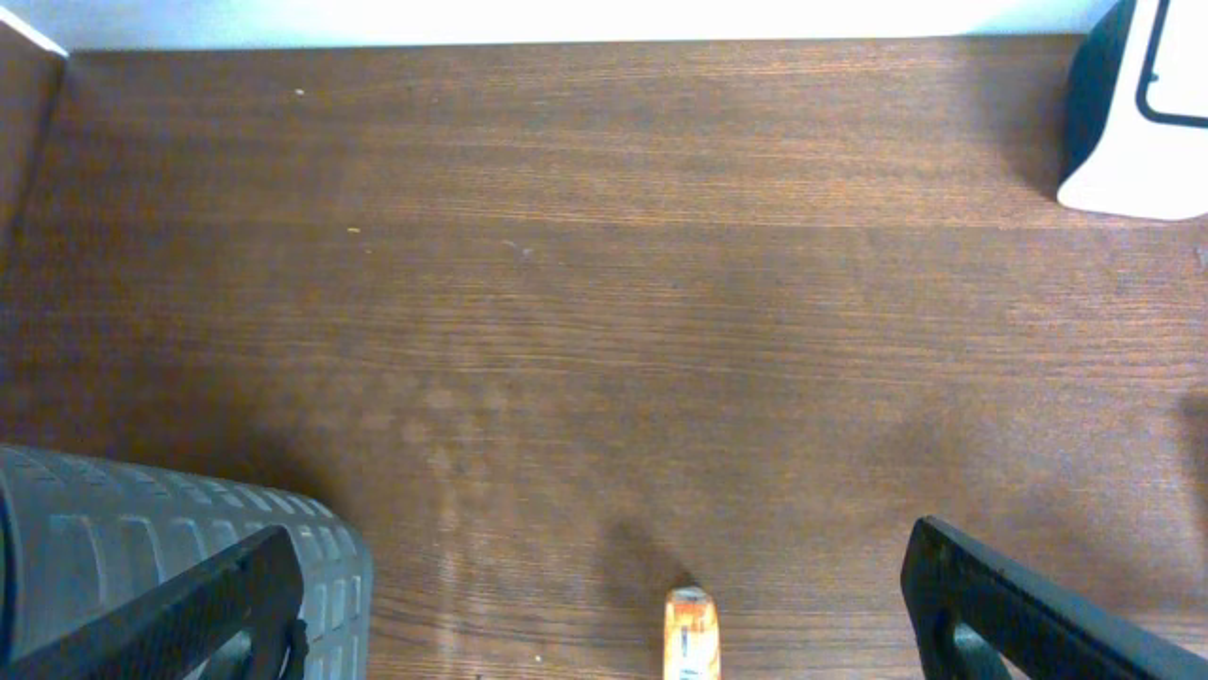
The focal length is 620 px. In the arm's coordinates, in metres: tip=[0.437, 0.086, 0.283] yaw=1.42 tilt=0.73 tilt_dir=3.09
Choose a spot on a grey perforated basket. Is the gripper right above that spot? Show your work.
Grey perforated basket: pixel (110, 522)
Spot straight below the gripper: (644, 523)
Gap right in the picture ≈ -0.150 m
Gap up in the picture ≈ 0.002 m
Picture right, in the arm's axes = (cos(yaw), sin(yaw)) = (cos(1.42), sin(1.42)) = (0.150, 0.989)
Picture up, in the arm's axes = (-sin(yaw), cos(yaw)) = (-0.989, 0.150)
Move = gap right × picture right + gap up × picture up = -0.150 × (0.150, 0.989) + 0.002 × (-0.989, 0.150) = (-0.024, -0.148) m
New position = tip + move = (0.437, 0.086) + (-0.024, -0.148) = (0.413, -0.062) m
Length of the move = √((-0.024)² + (-0.148)²) = 0.150 m
Lined up (within 0.02 m)? 0.150 ≥ 0.02, so no
